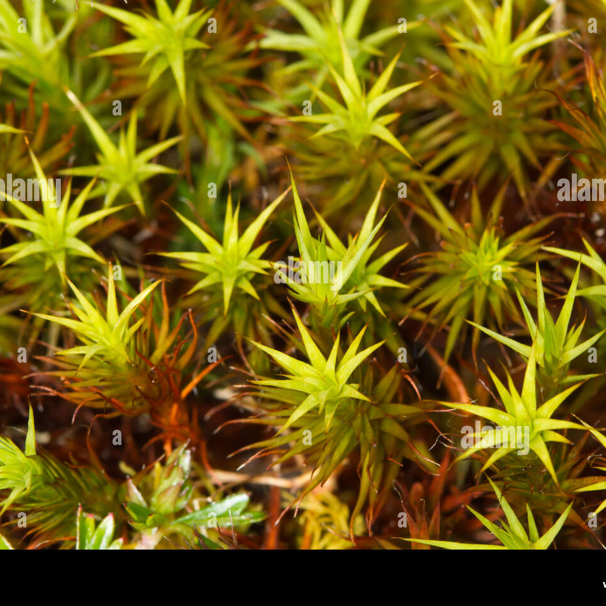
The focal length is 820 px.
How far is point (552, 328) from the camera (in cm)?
7.6
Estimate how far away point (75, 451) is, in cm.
8.8
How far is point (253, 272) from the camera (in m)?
0.08
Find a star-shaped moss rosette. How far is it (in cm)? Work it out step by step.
Location: (315, 406)
Edges: (302, 495), (338, 333)
Apparent size = sqrt((338 - 302)**2 + (495 - 333)**2) = 166 px
True size ~ 1.6 cm
Distance = focal length * true size / apparent size = 820 * 1.6 / 166 = 7.9 cm
